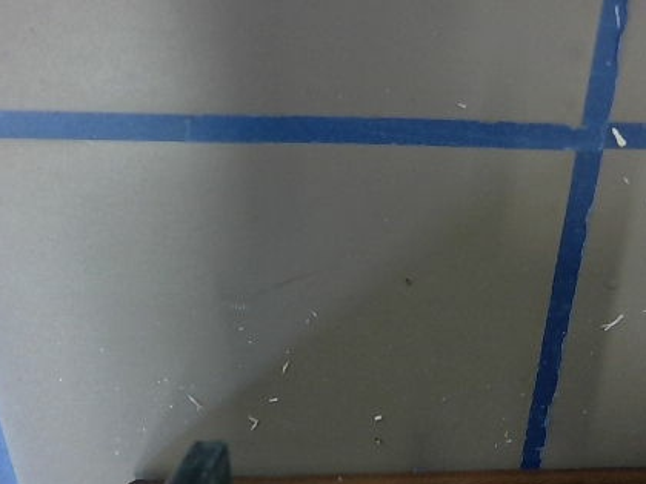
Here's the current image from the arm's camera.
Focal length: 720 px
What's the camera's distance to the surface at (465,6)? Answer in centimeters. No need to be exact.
23 cm
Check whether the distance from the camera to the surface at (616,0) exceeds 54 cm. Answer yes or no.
no
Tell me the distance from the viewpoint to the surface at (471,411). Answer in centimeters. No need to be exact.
31 cm
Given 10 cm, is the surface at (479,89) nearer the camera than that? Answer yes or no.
no
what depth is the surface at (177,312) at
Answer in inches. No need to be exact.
11 in
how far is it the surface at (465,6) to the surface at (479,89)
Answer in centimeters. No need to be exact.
3 cm
